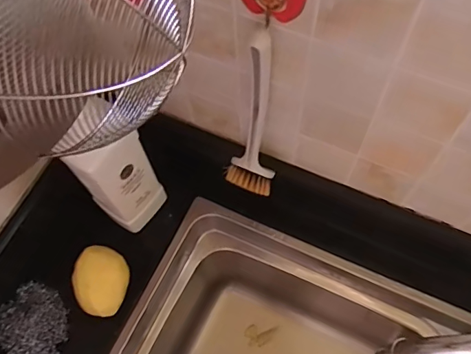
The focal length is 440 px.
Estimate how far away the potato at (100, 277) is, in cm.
60.5
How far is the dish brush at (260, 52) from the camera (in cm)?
47.5
